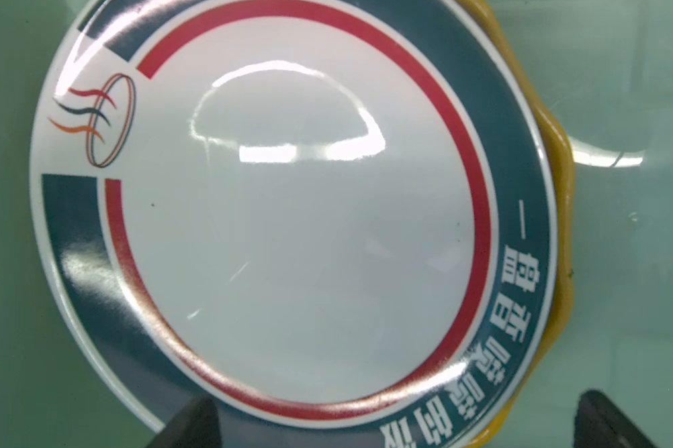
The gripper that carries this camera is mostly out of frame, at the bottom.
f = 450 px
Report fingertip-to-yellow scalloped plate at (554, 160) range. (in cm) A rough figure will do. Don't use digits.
Eight centimetres
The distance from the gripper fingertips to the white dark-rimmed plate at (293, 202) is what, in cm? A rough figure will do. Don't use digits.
Seven centimetres
